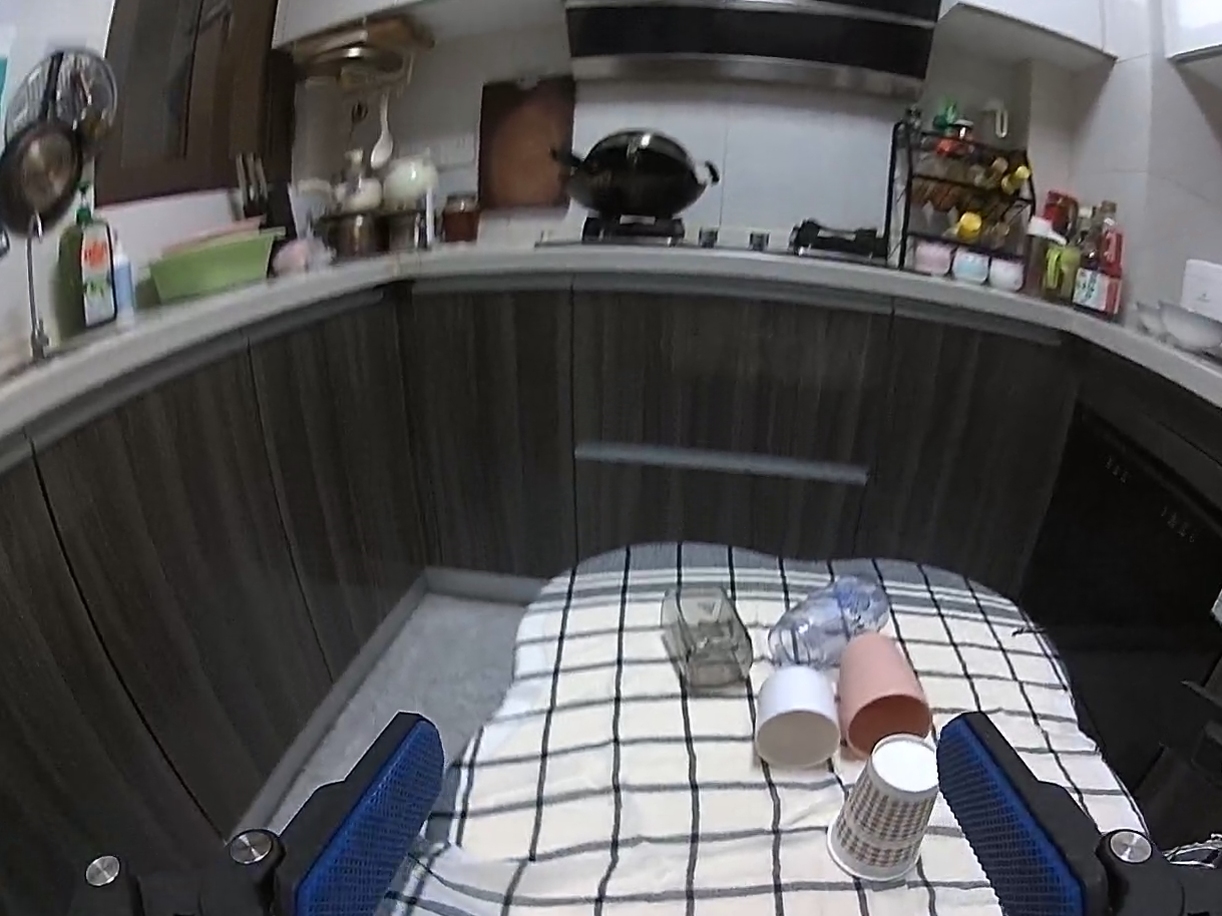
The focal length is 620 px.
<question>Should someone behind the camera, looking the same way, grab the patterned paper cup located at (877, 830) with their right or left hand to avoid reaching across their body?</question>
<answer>right</answer>
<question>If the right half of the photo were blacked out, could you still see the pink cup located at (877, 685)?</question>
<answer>no</answer>
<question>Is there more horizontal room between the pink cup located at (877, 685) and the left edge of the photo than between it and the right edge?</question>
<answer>yes</answer>
